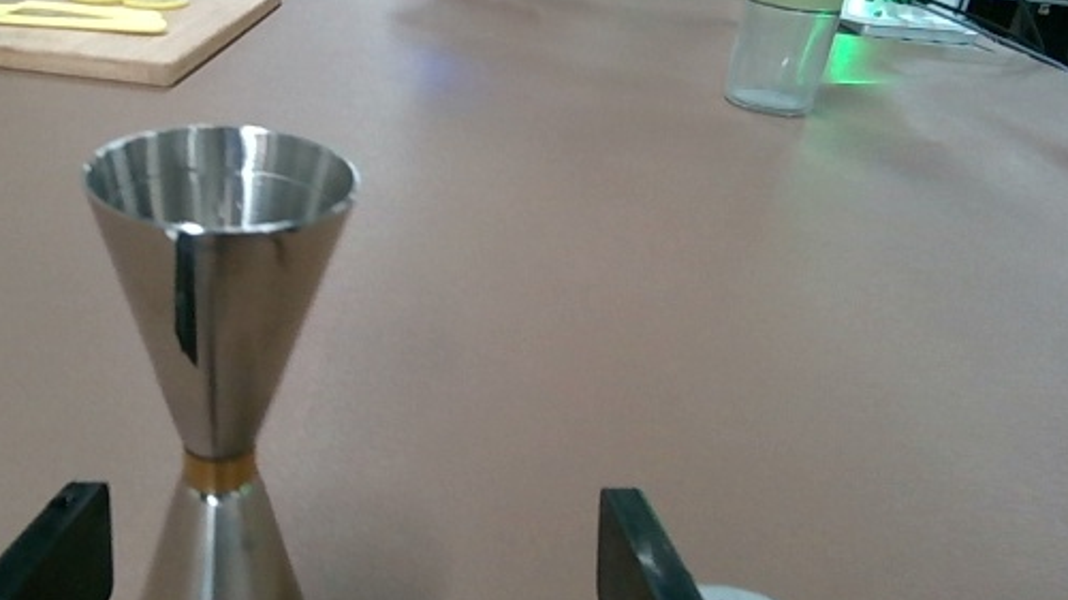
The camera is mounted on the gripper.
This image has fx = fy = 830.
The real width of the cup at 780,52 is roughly 0.069 meters.
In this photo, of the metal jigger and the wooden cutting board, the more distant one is the wooden cutting board.
